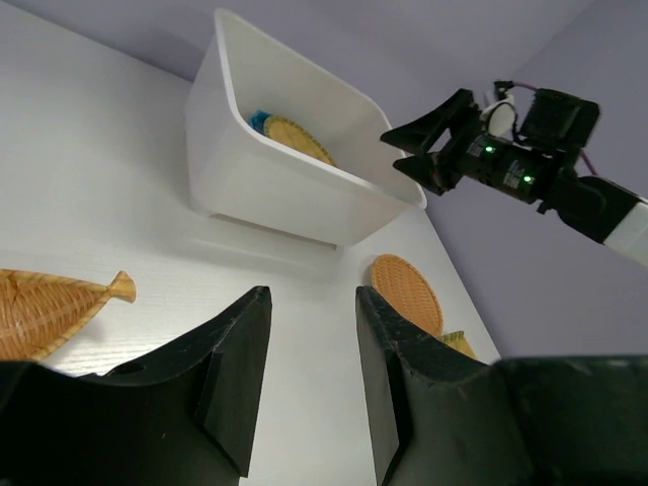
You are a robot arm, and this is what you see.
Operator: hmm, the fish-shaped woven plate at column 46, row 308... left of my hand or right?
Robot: Left
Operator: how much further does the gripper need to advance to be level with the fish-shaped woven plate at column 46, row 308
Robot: 3.5 in
